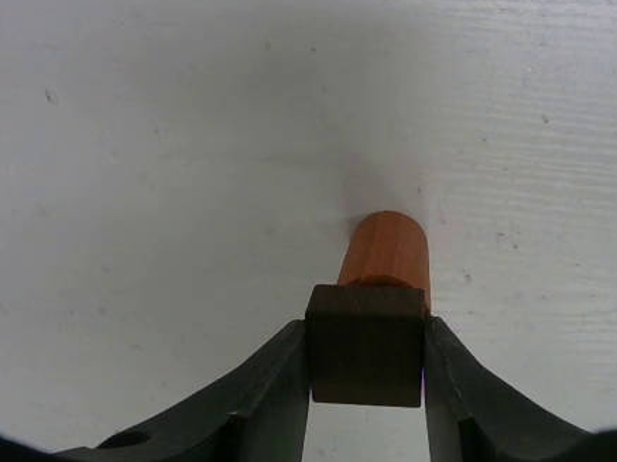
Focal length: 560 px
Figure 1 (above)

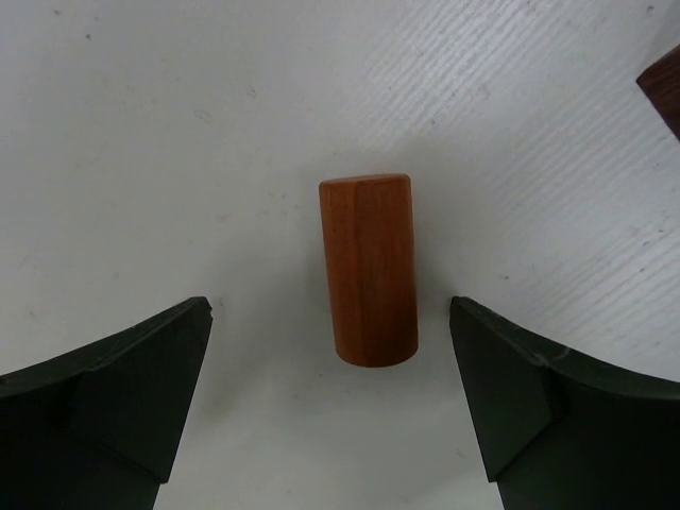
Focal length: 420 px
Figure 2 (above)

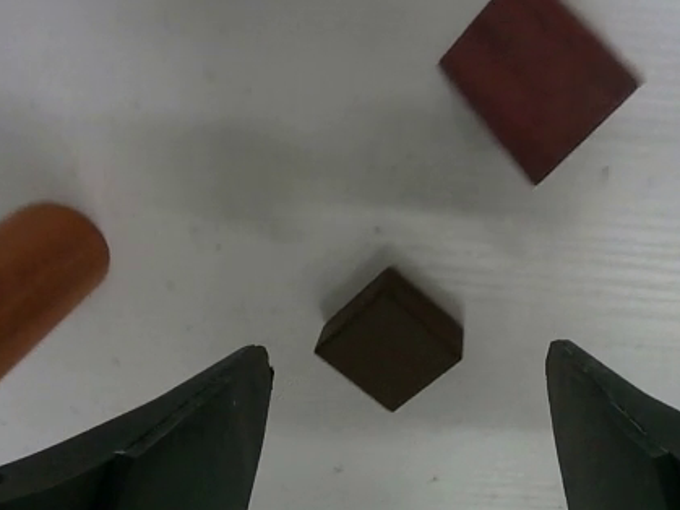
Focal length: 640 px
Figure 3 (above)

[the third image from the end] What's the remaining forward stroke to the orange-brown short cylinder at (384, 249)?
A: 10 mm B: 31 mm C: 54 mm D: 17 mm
B
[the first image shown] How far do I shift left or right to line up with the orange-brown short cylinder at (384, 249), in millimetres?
right: 5 mm
